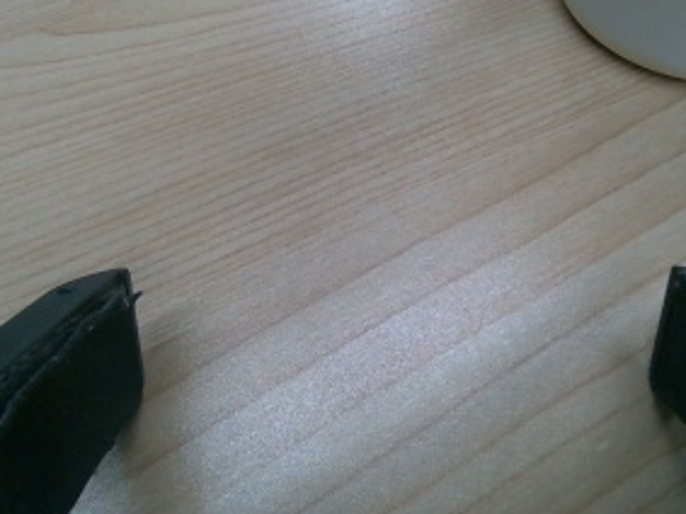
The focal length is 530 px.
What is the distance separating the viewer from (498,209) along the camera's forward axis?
115 millimetres

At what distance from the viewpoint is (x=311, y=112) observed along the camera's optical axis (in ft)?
0.415

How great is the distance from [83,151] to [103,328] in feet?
0.213

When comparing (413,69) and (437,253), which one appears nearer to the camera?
(437,253)

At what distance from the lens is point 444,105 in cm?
12.8

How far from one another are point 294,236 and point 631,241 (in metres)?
0.072

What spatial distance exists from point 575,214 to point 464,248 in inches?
1.05

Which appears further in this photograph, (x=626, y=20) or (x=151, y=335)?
(x=626, y=20)

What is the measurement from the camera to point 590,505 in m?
0.091

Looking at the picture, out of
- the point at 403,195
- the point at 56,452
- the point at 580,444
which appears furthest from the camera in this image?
the point at 403,195

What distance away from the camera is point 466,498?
91 millimetres

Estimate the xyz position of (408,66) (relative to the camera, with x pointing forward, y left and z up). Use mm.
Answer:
(133, -17, 48)

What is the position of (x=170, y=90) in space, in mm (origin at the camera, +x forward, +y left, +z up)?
(129, 42, 41)

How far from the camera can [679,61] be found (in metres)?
0.129

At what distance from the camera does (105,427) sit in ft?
0.244

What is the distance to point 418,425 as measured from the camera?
0.096 m

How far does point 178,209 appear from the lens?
0.114 m

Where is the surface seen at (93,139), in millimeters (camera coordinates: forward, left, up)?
(122, 58, 28)

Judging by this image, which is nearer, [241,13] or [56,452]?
[56,452]

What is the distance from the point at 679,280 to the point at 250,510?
79 millimetres

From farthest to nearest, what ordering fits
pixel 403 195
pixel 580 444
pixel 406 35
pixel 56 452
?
pixel 406 35
pixel 403 195
pixel 580 444
pixel 56 452

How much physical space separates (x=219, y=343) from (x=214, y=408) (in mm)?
12
